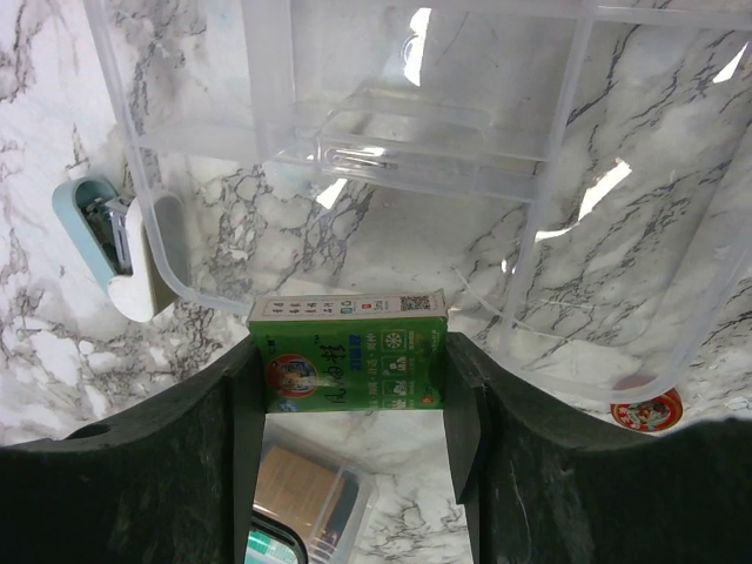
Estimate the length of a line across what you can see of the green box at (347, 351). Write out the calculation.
Physical size: about 3.3 cm
Edges: (347, 296), (349, 409)
Size in the image = sqrt((349 - 347)^2 + (409 - 296)^2) = 113 px
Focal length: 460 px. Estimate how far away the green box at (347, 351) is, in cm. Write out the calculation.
Depth = focal length * physical size / size in the image = 460 * 3.3 / 113 = 13.4 cm
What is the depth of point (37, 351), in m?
0.323
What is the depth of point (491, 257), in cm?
17.5
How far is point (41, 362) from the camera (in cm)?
33.0
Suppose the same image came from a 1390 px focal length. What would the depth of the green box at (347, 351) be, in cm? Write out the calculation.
Depth = focal length * physical size / size in the image = 1390 * 3.3 / 113 = 40.6 cm
